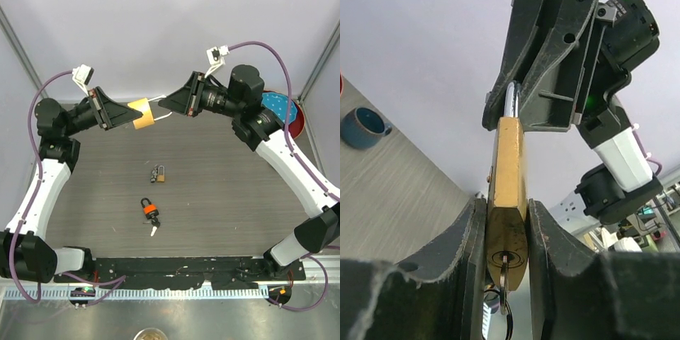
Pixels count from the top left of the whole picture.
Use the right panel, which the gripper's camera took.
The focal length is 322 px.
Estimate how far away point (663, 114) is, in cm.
83.1
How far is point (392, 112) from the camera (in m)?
0.89
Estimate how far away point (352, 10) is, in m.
0.78
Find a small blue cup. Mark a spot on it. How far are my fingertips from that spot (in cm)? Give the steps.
Where the fingertips would meet: pixel (506, 202), depth ≈ 14.9 cm
Small blue cup: pixel (362, 127), depth ≈ 66.2 cm
Ahead = object depth − fingertip depth = 66.2 − 14.9 = 51.3 cm
Right of the fingertips ≈ -31.1 cm
Down from the fingertips ≈ -9.2 cm
Total distance = √(ahead² + right² + down²) = √(51.3² + (-31.1)² + (-9.2)²) = 60.7 cm
